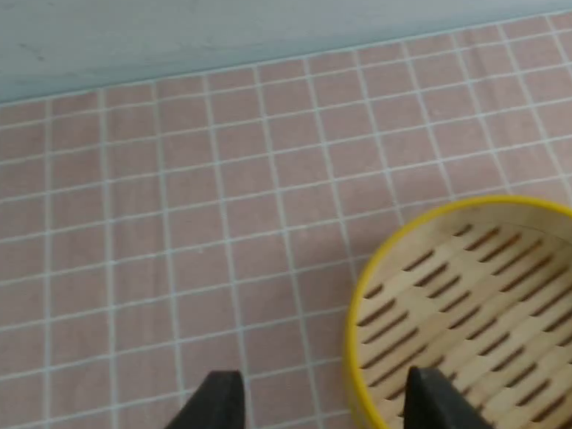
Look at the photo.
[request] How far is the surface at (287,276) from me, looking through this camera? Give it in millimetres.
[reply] 532 mm
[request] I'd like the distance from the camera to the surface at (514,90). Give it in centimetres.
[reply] 61.6 cm
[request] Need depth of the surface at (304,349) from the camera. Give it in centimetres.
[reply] 50.2 cm
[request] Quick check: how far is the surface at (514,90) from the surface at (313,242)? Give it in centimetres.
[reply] 24.3 cm
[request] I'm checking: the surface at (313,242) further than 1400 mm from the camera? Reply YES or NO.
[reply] NO
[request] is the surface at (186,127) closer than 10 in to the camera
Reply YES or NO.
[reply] NO
